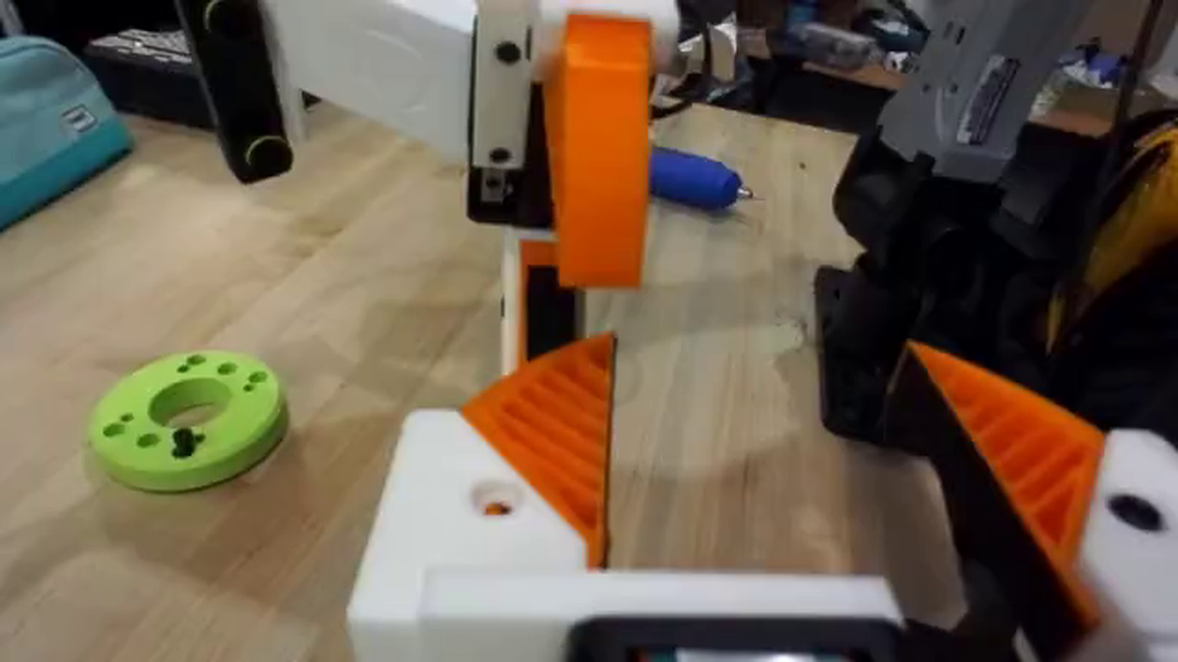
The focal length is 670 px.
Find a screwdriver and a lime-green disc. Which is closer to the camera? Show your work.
Screwdriver: pixel (696, 182), depth ≈ 62.5 cm
Lime-green disc: pixel (166, 453), depth ≈ 32.2 cm
Depths: 32.2 < 62.5
Closer: lime-green disc
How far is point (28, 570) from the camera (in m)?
0.288
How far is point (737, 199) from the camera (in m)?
0.680
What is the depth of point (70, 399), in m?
0.365
